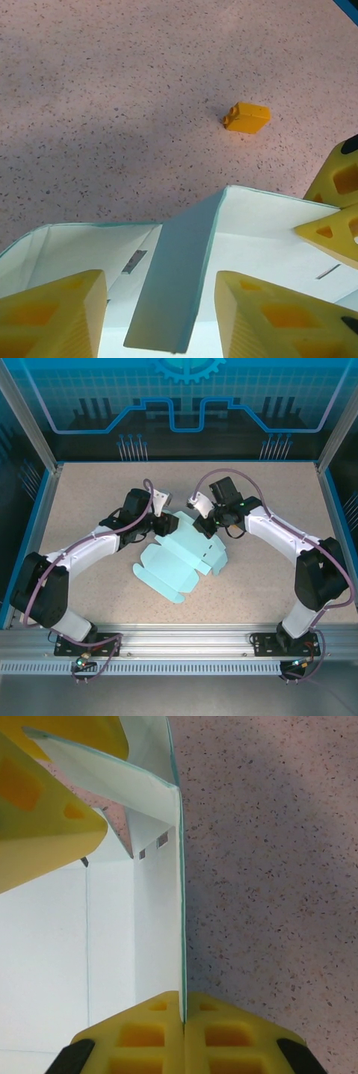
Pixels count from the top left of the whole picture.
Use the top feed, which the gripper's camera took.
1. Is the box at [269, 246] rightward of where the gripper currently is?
Yes
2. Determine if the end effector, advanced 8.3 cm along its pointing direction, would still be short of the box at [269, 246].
No
